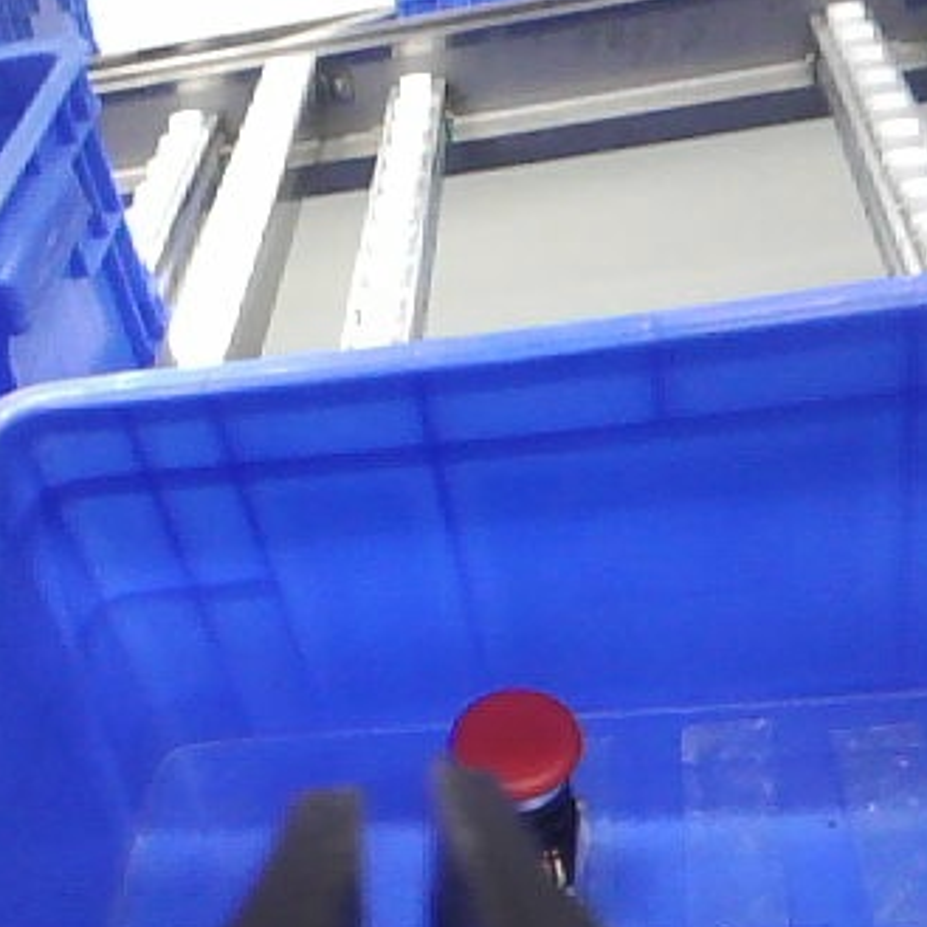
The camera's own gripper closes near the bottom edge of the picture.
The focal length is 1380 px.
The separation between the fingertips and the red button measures 11in.
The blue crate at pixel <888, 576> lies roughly 14in from the fingertips.
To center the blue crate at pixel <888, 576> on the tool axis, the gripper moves 6in right and 4in down.
